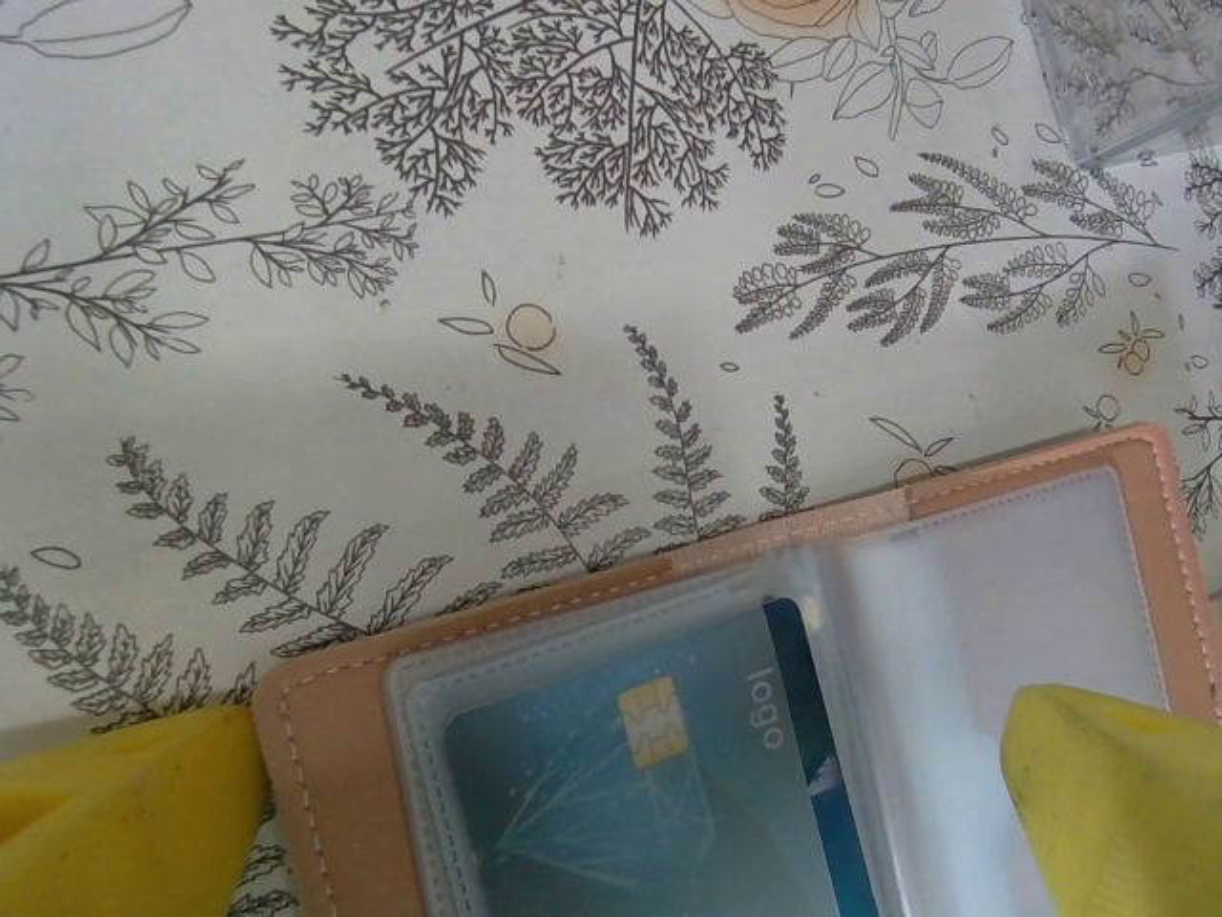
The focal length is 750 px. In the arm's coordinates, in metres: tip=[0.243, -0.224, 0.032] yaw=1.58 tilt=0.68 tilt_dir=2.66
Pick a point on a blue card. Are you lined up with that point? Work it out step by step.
Blue card: at (650, 784)
Where the gripper would land if lowered vertically: (590, 708)
Error right in the image ≈ 0.010 m
Error up in the image ≈ -0.012 m
Image right, in the arm's axes = (cos(yaw), sin(yaw)) = (cos(1.58), sin(1.58)) = (-0.009, 1.000)
Image up, in the arm's axes = (-sin(yaw), cos(yaw)) = (-1.000, -0.009)
Move = error right × image right + error up × image up = 0.010 × (-0.009, 1.000) + (-0.012) × (-1.000, -0.009) = (0.012, 0.010) m
New position = tip + move = (0.243, -0.224) + (0.012, 0.010) = (0.255, -0.214) m
Distance to move = √(0.012² + 0.010²) = 0.016 m
Lined up (within 0.02 m)? 0.016 < 0.02, so yes
